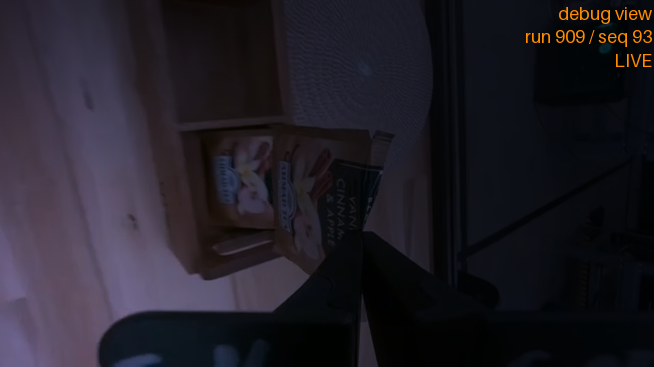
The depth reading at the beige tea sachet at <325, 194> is 13 cm.
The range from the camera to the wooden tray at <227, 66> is 23 cm.
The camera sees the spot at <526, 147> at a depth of 239 cm.
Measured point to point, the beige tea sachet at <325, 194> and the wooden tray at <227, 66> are 15 cm apart.
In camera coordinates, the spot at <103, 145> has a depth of 20 cm.
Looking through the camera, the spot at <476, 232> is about 212 cm away.
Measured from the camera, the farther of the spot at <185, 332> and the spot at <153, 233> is the spot at <153, 233>.
